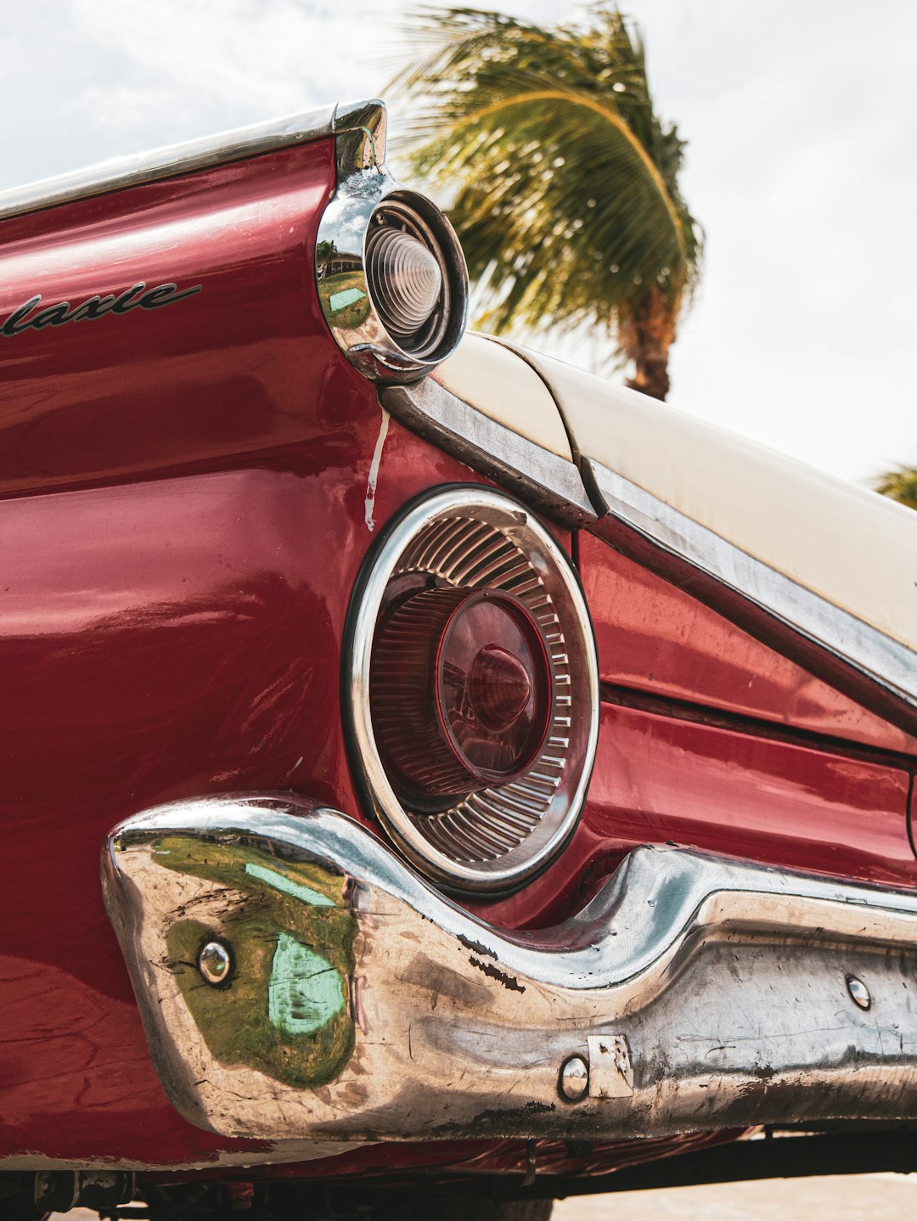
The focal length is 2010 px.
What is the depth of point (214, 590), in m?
1.218
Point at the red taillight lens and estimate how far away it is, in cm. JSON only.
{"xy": [460, 691], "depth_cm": 124.7}
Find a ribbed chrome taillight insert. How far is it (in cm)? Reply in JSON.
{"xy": [473, 690], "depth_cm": 125.1}
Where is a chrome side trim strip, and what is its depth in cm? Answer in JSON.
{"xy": [491, 448], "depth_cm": 130.6}
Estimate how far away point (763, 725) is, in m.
1.517
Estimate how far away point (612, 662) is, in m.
1.396
